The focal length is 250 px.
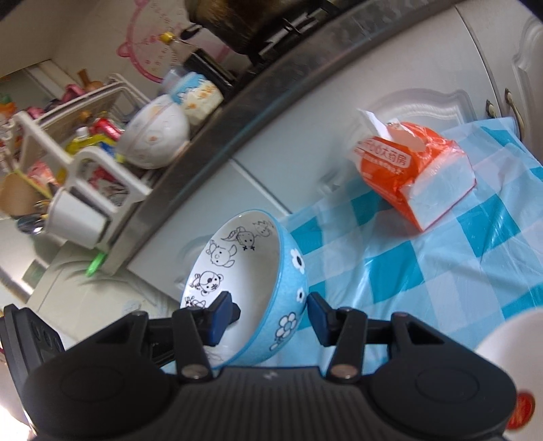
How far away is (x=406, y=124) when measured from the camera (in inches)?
8.27

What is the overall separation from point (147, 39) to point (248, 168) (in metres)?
0.697

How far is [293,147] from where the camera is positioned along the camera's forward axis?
0.319 m

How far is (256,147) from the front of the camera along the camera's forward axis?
322 mm

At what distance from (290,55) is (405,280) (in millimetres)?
255

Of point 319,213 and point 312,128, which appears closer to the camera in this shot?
point 312,128

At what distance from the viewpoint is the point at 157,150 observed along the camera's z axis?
33.0cm

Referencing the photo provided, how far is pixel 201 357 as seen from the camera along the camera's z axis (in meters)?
0.063

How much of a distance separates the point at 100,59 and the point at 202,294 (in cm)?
96.7

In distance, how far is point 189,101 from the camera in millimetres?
395

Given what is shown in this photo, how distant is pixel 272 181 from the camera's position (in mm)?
356

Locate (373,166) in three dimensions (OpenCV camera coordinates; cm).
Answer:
(10.6, -7.2, 23.7)

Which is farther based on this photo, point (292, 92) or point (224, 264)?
point (292, 92)

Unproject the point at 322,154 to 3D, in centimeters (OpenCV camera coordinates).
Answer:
(6.9, -11.1, 32.3)

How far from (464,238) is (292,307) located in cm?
17.6

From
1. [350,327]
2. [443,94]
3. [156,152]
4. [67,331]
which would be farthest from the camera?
[67,331]

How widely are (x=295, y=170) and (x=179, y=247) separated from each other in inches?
10.39

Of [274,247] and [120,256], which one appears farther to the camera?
[120,256]

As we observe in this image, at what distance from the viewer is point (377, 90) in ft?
0.833

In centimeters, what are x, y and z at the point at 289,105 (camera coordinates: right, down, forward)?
(2.3, -15.9, 27.8)

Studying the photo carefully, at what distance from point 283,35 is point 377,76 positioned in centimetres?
26.6

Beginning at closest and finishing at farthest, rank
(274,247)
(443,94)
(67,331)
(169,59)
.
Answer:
(274,247)
(443,94)
(67,331)
(169,59)

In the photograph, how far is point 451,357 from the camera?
0.170 feet
